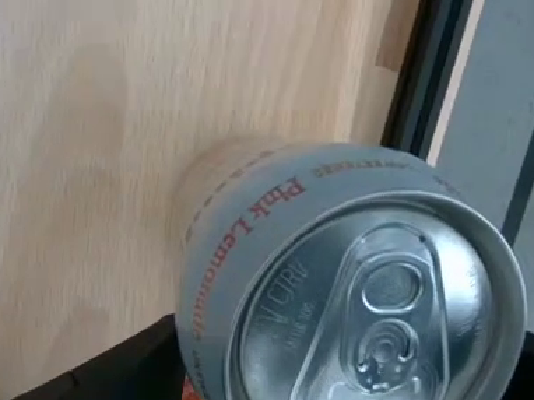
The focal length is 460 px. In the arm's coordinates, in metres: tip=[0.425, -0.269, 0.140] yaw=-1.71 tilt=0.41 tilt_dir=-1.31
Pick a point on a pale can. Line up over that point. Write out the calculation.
Pale can: pixel (336, 320)
Where the gripper would land: (335, 330)
Error right in the image ≈ -0.014 m
Error up in the image ≈ 0.013 m
Image right, in the arm's axes = (cos(yaw), sin(yaw)) = (cos(-1.71), sin(-1.71)) = (-0.139, -0.990)
Image up, in the arm's axes = (-sin(yaw), cos(yaw)) = (0.990, -0.139)
Move = error right × image right + error up × image up = -0.014 × (-0.139, -0.990) + 0.013 × (0.990, -0.139) = (0.015, 0.012) m
New position = tip + move = (0.425, -0.269) + (0.015, 0.012) = (0.440, -0.257) m
Length of the move = √(0.015² + 0.012²) = 0.019 m
Lined up to begin with (within 0.02 m)? 0.019 < 0.02, so yes
